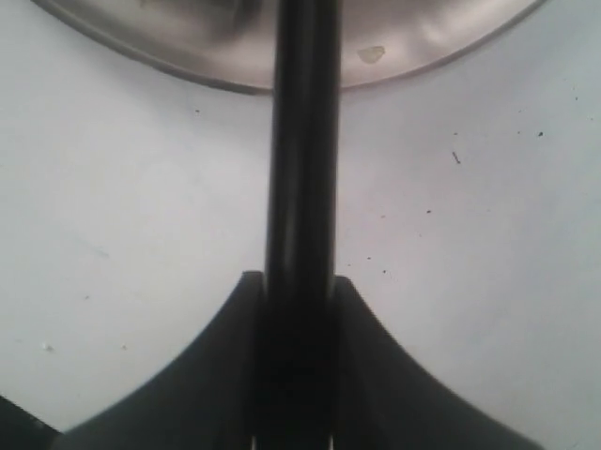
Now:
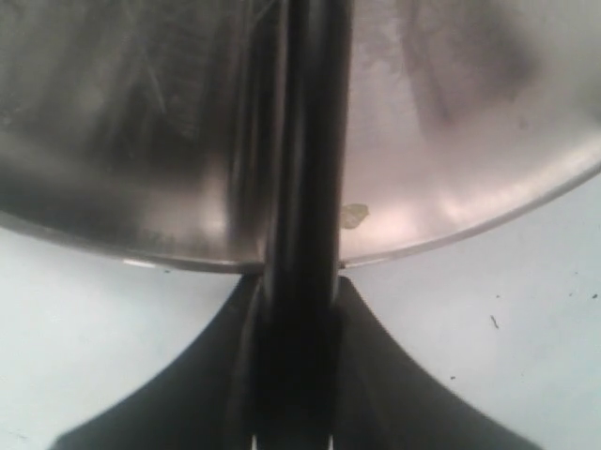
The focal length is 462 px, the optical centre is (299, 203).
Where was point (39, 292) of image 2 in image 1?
[106, 133]
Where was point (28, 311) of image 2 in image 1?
[99, 148]
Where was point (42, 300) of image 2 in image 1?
[108, 139]
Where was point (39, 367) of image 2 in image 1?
[110, 194]
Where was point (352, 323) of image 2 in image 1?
on the gripper
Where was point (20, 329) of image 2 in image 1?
[95, 163]
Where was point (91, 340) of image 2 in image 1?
[144, 172]
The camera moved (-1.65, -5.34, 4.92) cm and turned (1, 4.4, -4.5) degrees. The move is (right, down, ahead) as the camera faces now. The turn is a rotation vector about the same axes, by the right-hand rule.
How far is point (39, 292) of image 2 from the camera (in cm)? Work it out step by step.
Match in image 1: (106, 133)
Lens distortion: small
With the camera's turn undone = (106, 133) rotated by (-1, -4.4, 4.5) degrees = (70, 122)
Shift in y = 122 - 292 = -170 px
Pixels from centre = 122 - 203 = -81 px
Depth = (focal length × move down - pixels from centre × move ahead) / shift = (462 × (-5.34) - (-81) × 4.92) / (-170) = (-2467.08 - (-398.52)) / (-170) = -2068.56 / (-170) = 12.2 cm
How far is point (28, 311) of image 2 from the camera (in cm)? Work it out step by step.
Match in image 1: (99, 148)
Lens distortion: small
With the camera's turn undone = (99, 148) rotated by (-1, -4.4, 4.5) degrees = (61, 137)
Shift in y = 137 - 311 = -174 px
Pixels from centre = 137 - 203 = -66 px
Depth = (focal length × move down - pixels from centre × move ahead) / shift = (462 × (-5.34) - (-66) × 4.92) / (-174) = (-2467.08 - (-324.72)) / (-174) = -2142.36 / (-174) = 12.3 cm
